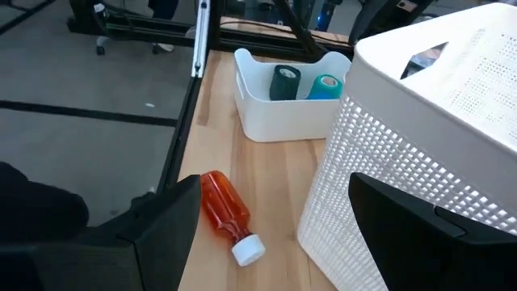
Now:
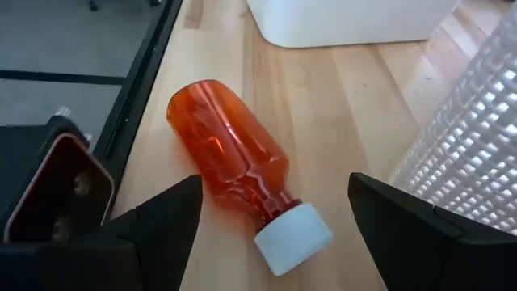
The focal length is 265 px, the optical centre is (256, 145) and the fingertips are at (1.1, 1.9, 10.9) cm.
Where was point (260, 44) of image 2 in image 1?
[242, 137]
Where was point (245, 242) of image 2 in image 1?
[226, 252]
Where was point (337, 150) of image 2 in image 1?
[276, 209]
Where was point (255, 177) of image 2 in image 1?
[234, 222]
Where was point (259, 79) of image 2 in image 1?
[240, 163]
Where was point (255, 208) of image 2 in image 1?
[233, 236]
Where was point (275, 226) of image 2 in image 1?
[241, 243]
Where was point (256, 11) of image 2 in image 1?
[241, 117]
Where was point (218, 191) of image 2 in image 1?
[216, 228]
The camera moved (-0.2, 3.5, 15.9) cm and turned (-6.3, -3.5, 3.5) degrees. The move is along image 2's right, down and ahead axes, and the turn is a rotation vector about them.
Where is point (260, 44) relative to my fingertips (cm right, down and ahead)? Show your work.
Same point in image 1: (242, 137)
Lens distortion: small
With the camera's turn undone = (242, 137) rotated by (6.3, 3.5, -3.5) degrees = (257, 108)
Disparity in y = 108 - 44 = 64 px
Pixels from centre = 108 - 145 = -37 px
Depth = (focal length · move down - pixels from centre · move ahead) / disparity = (265 · 3.5 - (-37) · 15.9) / 64 = (927.5 - (-588.3)) / 64 = 1515.8 / 64 = 23.7 cm
Right of the camera = (x - centre x) · depth / focal length = (260 - 256) · 23.7 / 265 = 0.4 cm
Down from the camera = (y - centre y) · depth / focal length = (44 - 145) · 23.7 / 265 = -9.0 cm
From the fingertips = (right, down, depth) - fingertips = (0.4, -9.0, 23.7) - (1.1, 1.9, 10.9) = (-0.7, -10.9, 12.8) cm
Is that point where the fingertips would close? no
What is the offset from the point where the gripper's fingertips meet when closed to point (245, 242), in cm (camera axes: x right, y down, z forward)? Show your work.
Same point in image 1: (226, 252)
Lens distortion: small
With the camera's turn undone = (226, 252) rotated by (6.3, 3.5, -3.5) degrees = (249, 220)
Disparity in y = 220 - 242 = -22 px
Pixels from centre = 220 - 145 = 75 px
Depth = (focal length · move down - pixels from centre · move ahead) / disparity = (265 · 3.5 - 75 · 15.9) / (-22) = (927.5 - 1192.5) / (-22) = -265 / (-22) = 12.0 cm
Right of the camera = (x - centre x) · depth / focal length = (245 - 256) · 12.0 / 265 = -0.5 cm
Down from the camera = (y - centre y) · depth / focal length = (242 - 145) · 12.0 / 265 = 4.4 cm
From the fingertips = (right, down, depth) - fingertips = (-0.5, 4.4, 12.0) - (1.1, 1.9, 10.9) = (-1.6, 2.5, 1.1) cm
Is that point where the fingertips would close? no
